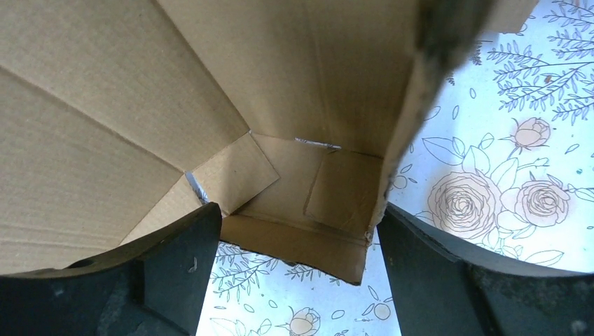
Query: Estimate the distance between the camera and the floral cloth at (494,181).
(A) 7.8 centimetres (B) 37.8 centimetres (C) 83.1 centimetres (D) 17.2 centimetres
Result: D
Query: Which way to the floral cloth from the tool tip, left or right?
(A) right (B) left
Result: A
